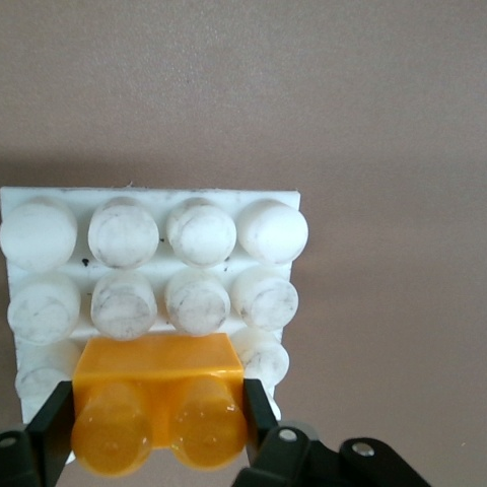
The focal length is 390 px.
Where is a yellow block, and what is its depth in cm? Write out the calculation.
Location: (152, 391)
Endpoints: (75, 408), (241, 399)
Apparent size = √((241 - 75)² + (408 - 399)²) = 166 px
Physical size ≈ 6.0 cm
Depth = focal length × physical size / apparent size = 390 × 6.0 / 166 = 14.1 cm
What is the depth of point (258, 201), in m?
0.174
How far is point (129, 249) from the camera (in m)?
0.151
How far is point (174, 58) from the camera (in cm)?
15.6
